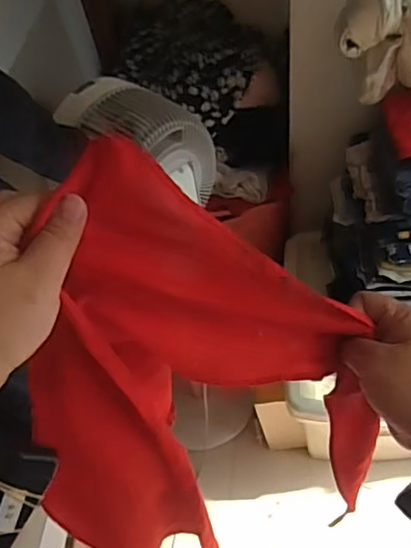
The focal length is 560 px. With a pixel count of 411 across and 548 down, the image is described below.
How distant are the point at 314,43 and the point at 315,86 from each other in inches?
3.65

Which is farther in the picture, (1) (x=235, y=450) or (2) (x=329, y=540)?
(1) (x=235, y=450)

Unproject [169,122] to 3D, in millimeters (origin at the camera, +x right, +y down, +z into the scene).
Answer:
(-54, -237, 957)

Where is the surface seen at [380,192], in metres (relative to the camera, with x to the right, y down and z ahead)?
(0.358, -0.164, 1.151)

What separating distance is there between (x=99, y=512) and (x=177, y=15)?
119.8cm

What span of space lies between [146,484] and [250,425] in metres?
1.16

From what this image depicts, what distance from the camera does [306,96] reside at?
1.36 meters

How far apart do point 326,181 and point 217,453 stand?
2.614ft

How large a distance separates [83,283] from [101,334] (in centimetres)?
3.8

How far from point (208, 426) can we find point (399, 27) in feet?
3.40

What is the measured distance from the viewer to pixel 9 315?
0.28m

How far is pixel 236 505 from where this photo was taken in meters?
1.45

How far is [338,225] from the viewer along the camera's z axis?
1355 millimetres

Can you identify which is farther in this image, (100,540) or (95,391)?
(100,540)

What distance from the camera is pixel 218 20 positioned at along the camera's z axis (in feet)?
4.49

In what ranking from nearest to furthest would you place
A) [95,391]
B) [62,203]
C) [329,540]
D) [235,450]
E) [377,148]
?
[62,203] < [95,391] < [377,148] < [329,540] < [235,450]

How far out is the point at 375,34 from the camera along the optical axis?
1030mm

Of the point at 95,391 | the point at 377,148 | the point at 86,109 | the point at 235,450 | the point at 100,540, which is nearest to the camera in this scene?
the point at 95,391

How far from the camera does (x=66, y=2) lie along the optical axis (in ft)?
4.07

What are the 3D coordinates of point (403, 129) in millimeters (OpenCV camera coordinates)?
(391, -281, 1124)

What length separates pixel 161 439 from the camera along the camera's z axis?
0.40 metres

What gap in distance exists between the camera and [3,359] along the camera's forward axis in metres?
0.29

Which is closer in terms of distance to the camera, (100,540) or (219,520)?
(100,540)
